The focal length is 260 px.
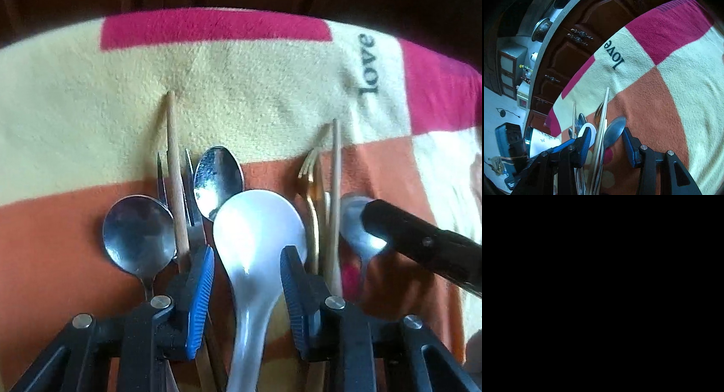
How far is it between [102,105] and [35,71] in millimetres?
57

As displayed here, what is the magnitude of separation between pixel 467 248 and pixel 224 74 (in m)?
0.165

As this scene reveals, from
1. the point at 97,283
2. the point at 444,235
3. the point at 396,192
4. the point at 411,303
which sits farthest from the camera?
the point at 396,192

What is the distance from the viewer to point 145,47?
135 mm

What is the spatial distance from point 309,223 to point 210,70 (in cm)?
11.3

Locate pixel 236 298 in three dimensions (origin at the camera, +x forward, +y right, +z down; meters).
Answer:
(0.126, -0.002, 0.052)

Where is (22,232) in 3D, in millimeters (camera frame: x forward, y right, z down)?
(120, -135, 23)

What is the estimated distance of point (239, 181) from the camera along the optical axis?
0.152 m

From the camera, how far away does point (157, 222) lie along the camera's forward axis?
0.128 meters

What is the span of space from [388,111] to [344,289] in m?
0.153

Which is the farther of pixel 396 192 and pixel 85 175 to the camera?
pixel 396 192

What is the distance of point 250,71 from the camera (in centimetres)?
15.8

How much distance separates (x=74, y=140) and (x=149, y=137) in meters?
0.049

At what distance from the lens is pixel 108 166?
0.467 feet

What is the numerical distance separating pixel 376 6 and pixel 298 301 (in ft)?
2.571

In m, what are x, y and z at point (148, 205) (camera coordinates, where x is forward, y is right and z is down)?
(0.128, -0.047, 0.005)

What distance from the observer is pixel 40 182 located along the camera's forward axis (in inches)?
5.07

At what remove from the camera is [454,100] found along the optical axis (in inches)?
8.78

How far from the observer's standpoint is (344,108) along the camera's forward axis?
0.595 ft

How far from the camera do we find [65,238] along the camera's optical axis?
0.126 m

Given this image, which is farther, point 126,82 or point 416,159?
point 416,159

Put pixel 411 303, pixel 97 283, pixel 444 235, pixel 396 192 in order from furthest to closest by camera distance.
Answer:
pixel 396 192, pixel 411 303, pixel 97 283, pixel 444 235
